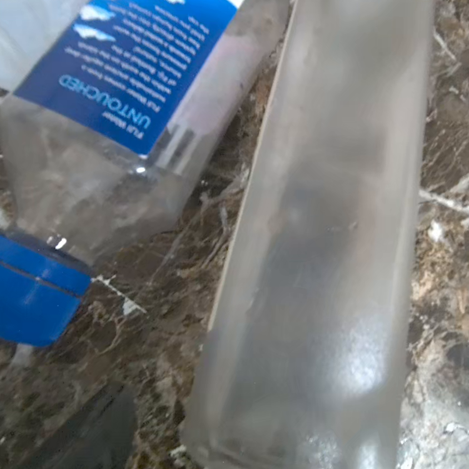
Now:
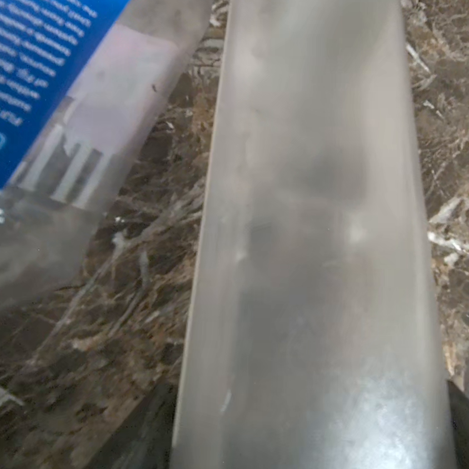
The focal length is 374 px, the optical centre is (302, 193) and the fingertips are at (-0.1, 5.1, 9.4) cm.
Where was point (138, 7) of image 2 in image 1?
[235, 23]
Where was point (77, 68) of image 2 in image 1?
[194, 71]
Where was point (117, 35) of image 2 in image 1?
[220, 44]
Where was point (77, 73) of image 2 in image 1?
[194, 75]
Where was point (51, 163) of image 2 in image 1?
[163, 139]
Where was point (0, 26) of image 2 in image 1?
[147, 41]
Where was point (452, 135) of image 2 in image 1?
out of view
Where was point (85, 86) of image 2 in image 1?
[196, 83]
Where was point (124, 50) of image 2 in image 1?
[223, 55]
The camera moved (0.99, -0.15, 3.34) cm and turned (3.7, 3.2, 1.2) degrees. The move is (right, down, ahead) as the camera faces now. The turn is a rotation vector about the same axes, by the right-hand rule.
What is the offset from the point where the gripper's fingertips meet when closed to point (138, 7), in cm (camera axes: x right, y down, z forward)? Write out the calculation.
Match in image 1: (235, 23)
Lens distortion: small
Corrected for the turn = (235, 23) rotated by (-3.7, -3.2, -1.2) degrees = (212, 51)
Disparity in x = 212 − 138 = 74 px
Pixels from centre = 212 − 302 = -90 px
Depth = (focal length × move right − pixels from centre × move ahead) / disparity = (374 × 0.99 − (-90) × 3.34) / 74 = (370.26 − (-300.6)) / 74 = 670.86 / 74 = 9.1 cm
Right of the camera ≈ -4.0 cm
Down from the camera ≈ -4.2 cm
Offset = (right, down, depth) − fingertips = (-4.0, -4.2, 9.1) − (-0.1, 5.1, 9.4) = (-3.9, -9.3, -0.3) cm
If I closed now, would that point be between the fingertips? no
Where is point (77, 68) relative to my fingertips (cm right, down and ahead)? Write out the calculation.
Match in image 1: (194, 71)
Lens distortion: small
Corrected for the turn = (194, 71) rotated by (-3.7, -3.2, -1.2) degrees = (171, 98)
Disparity in x = 171 − 77 = 94 px
Pixels from centre = 171 − 302 = -131 px
Depth = (focal length × move right − pixels from centre × move ahead) / disparity = (374 × 0.99 − (-131) × 3.34) / 94 = (370.26 − (-437.54)) / 94 = 807.8 / 94 = 8.6 cm
Right of the camera ≈ -5.2 cm
Down from the camera ≈ -2.7 cm
Offset = (right, down, depth) − fingertips = (-5.2, -2.7, 8.6) − (-0.1, 5.1, 9.4) = (-5.1, -7.8, -0.8) cm
If I closed now, would that point be between the fingertips? no
